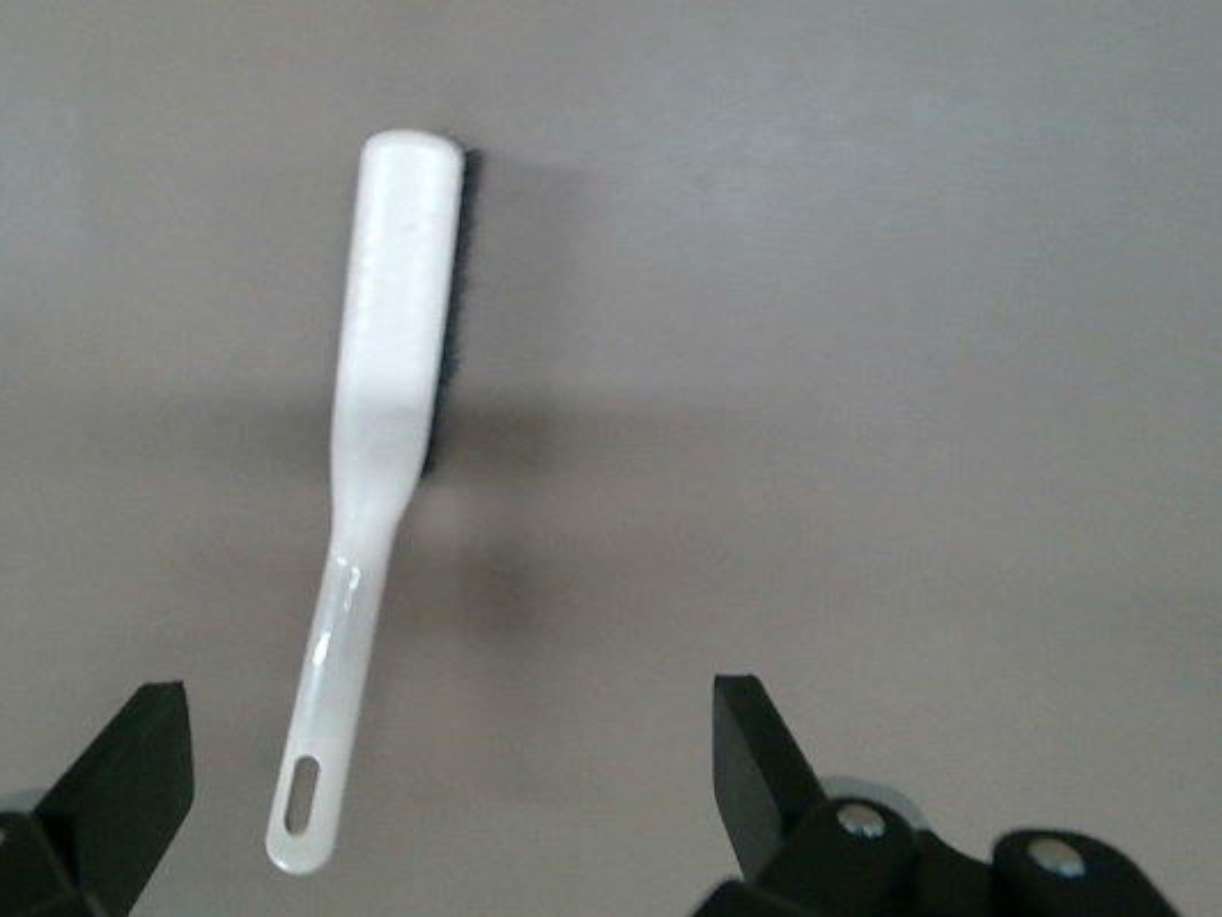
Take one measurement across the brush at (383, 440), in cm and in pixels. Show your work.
Physical span ≈ 29.1 cm
Endpoints: (325, 863), (426, 134)
Span in the image = √((426 - 325)² + (863 - 134)²) = 736 px
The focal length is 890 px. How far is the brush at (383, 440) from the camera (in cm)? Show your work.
Distance = focal length · physical span / span in the image = 890 · 29.1 / 736 = 35.2 cm
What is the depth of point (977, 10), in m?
0.34
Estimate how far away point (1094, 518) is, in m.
0.35
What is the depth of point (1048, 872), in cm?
9.3
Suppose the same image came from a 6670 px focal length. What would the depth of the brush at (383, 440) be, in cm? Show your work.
Distance = focal length · physical span / span in the image = 6670 · 29.1 / 736 = 263.7 cm
